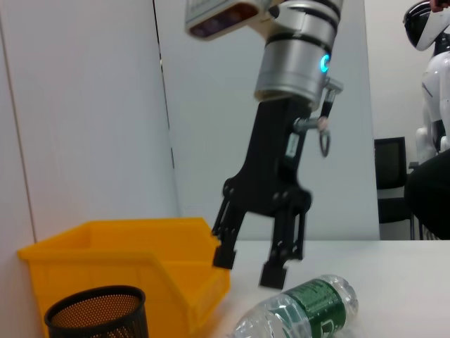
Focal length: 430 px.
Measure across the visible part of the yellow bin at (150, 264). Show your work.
Physical span ≈ 23.1 cm
Edges: (32, 283), (229, 276)
Apparent span = √((229 − 32)² + (283 − 276)²) = 197 px
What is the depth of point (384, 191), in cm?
254.9
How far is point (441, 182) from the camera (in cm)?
106.4
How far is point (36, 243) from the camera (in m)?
0.519
